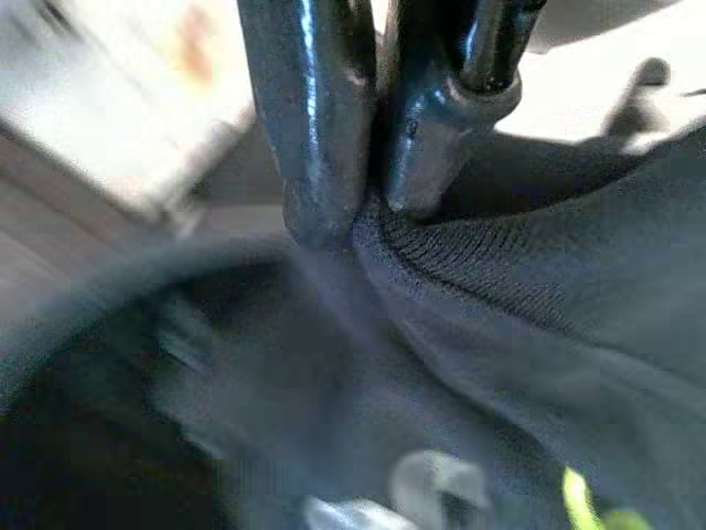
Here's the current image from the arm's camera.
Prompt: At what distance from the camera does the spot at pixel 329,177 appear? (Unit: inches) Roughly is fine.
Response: 3in, roughly.

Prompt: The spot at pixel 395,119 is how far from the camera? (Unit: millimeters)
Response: It's roughly 64mm from the lens.

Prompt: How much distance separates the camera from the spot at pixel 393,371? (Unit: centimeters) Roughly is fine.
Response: Somewhere near 12cm.

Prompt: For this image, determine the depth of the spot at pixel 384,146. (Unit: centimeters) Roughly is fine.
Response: Around 7cm.

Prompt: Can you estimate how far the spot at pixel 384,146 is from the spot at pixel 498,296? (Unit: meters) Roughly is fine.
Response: I get 0.03m.

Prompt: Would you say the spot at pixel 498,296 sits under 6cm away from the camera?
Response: nope

